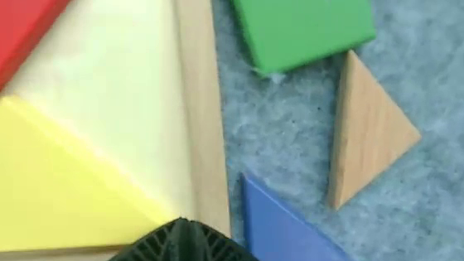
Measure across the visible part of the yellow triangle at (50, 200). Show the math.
Actual size ~ 4.1 cm
Edge pixels: (46, 117), (53, 248)
Apparent size = sqrt((53 - 46)**2 + (248 - 117)**2) = 131 px
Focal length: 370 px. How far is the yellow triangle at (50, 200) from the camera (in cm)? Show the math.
Depth = focal length * actual size / apparent size = 370 * 4.1 / 131 = 11.6 cm
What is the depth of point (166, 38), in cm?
11.1
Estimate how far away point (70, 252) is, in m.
0.120
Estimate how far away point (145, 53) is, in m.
0.112
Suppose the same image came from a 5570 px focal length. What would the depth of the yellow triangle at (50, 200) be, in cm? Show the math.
Depth = focal length * actual size / apparent size = 5570 * 4.1 / 131 = 174.3 cm
